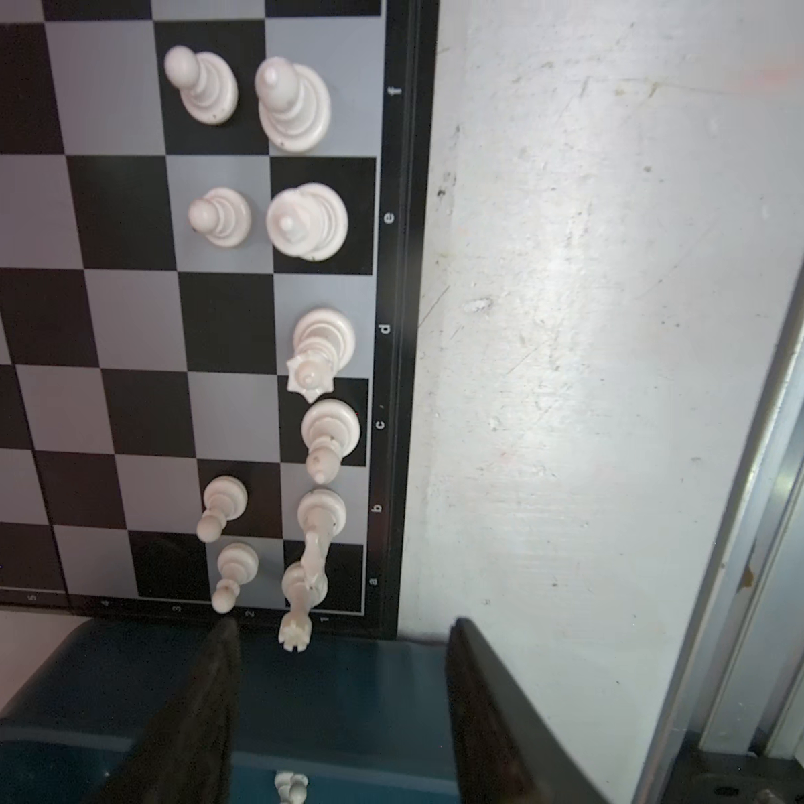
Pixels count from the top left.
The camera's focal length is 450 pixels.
Quick sanity check: is the white pawn at column 199, row 74 closer than 20 cm to the end effector tips? Write 1 for yes and 0 for no. Answer: 1
